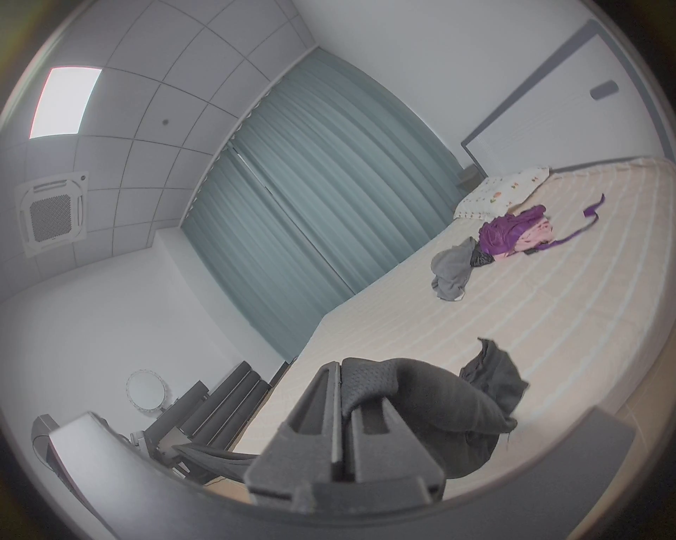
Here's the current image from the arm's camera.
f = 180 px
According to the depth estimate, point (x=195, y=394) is 142 cm from the camera.
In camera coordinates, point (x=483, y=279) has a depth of 52 cm.
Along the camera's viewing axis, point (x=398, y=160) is 153 cm out.
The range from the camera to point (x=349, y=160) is 163 cm.
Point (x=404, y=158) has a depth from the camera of 151 cm.
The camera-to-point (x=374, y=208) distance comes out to 171 cm.
